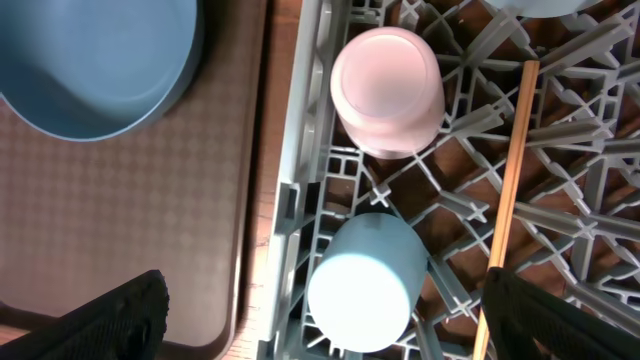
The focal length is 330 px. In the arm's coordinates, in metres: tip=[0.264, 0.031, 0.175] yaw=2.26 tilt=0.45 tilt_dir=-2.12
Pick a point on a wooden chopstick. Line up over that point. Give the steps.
Wooden chopstick: at (510, 180)
Going straight down, the gripper lands at: (348, 227)
Error right in the image ≈ 0.116 m
Error up in the image ≈ 0.034 m
Image right, in the arm's axes = (cos(yaw), sin(yaw)) = (cos(2.26), sin(2.26)) = (-0.636, 0.772)
Image up, in the arm's axes = (-sin(yaw), cos(yaw)) = (-0.772, -0.636)
Move = error right × image right + error up × image up = 0.116 × (-0.636, 0.772) + 0.034 × (-0.772, -0.636) = (-0.100, 0.068) m
New position = tip + move = (0.264, 0.031) + (-0.100, 0.068) = (0.164, 0.099) m
Distance to move = √((-0.100)² + 0.068²) = 0.121 m
Lined up already (within 0.02 m)? 0.121 ≥ 0.02, so no
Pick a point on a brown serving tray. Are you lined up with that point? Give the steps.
Brown serving tray: at (119, 220)
Going straight down, the gripper lands at: (348, 227)
Error right in the image ≈ -0.227 m
Error up in the image ≈ -0.008 m (measured in the arm's xy plane; from this camera angle, the point appears above the landing spot)
Image right, in the arm's axes = (cos(yaw), sin(yaw)) = (cos(2.26), sin(2.26)) = (-0.636, 0.772)
Image up, in the arm's axes = (-sin(yaw), cos(yaw)) = (-0.772, -0.636)
Move = error right × image right + error up × image up = -0.227 × (-0.636, 0.772) + (-0.008) × (-0.772, -0.636) = (0.151, -0.170) m
New position = tip + move = (0.264, 0.031) + (0.151, -0.170) = (0.415, -0.139) m
Distance to move = √(0.151² + (-0.170)²) = 0.227 m
Lined up (within 0.02 m)? 0.227 ≥ 0.02, so no
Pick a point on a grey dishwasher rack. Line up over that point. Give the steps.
Grey dishwasher rack: at (299, 150)
Going straight down, the gripper lands at: (348, 227)
Error right in the image ≈ -0.026 m
Error up in the image ≈ 0.051 m
Image right, in the arm's axes = (cos(yaw), sin(yaw)) = (cos(2.26), sin(2.26)) = (-0.636, 0.772)
Image up, in the arm's axes = (-sin(yaw), cos(yaw)) = (-0.772, -0.636)
Move = error right × image right + error up × image up = -0.026 × (-0.636, 0.772) + 0.051 × (-0.772, -0.636) = (-0.023, -0.053) m
New position = tip + move = (0.264, 0.031) + (-0.023, -0.053) = (0.241, -0.022) m
Distance to move = √((-0.023)² + (-0.053)²) = 0.058 m
Lined up already (within 0.02 m)? 0.058 ≥ 0.02, so no
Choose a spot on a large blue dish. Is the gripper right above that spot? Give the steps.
Large blue dish: at (90, 60)
Going straight down, the gripper lands at: (348, 227)
Error right in the image ≈ -0.252 m
Error up in the image ≈ 0.147 m
Image right, in the arm's axes = (cos(yaw), sin(yaw)) = (cos(2.26), sin(2.26)) = (-0.636, 0.772)
Image up, in the arm's axes = (-sin(yaw), cos(yaw)) = (-0.772, -0.636)
Move = error right × image right + error up × image up = -0.252 × (-0.636, 0.772) + 0.147 × (-0.772, -0.636) = (0.047, -0.288) m
New position = tip + move = (0.264, 0.031) + (0.047, -0.288) = (0.311, -0.257) m
Distance to move = √(0.047² + (-0.288)²) = 0.292 m
Lined up (within 0.02 m)? 0.292 ≥ 0.02, so no
